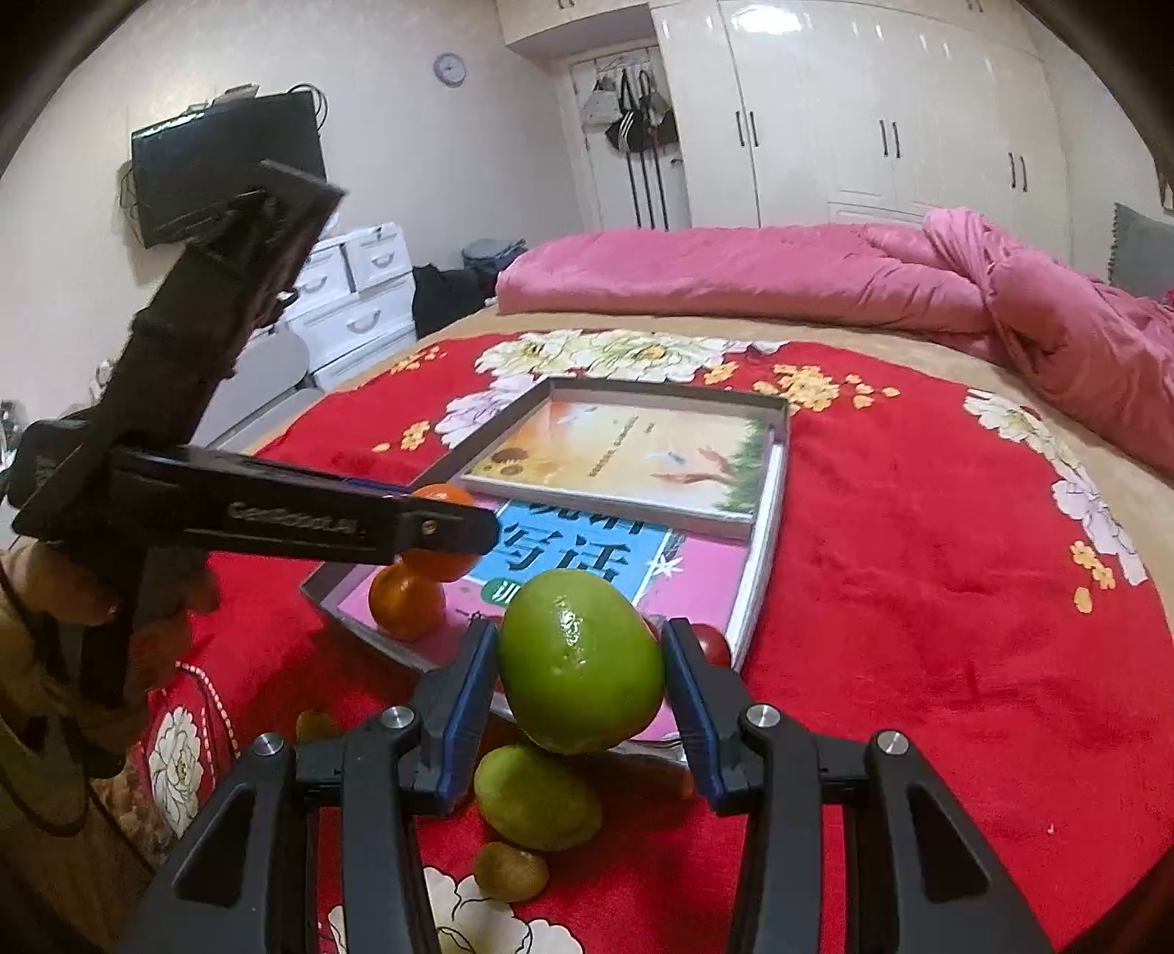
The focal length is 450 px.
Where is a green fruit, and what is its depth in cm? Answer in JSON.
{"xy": [580, 667], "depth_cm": 9.9}
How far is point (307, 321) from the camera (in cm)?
115.1
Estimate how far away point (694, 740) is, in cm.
7.9
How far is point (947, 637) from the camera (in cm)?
16.3
